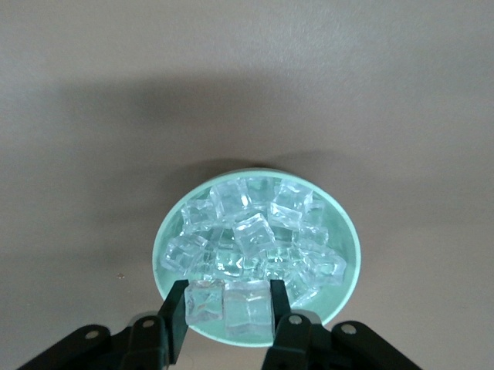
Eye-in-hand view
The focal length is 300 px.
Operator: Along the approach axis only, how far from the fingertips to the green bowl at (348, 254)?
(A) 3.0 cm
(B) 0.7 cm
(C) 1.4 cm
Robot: A
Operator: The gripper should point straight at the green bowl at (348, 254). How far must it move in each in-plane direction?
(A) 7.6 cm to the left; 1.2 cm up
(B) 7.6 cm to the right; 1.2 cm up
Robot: B
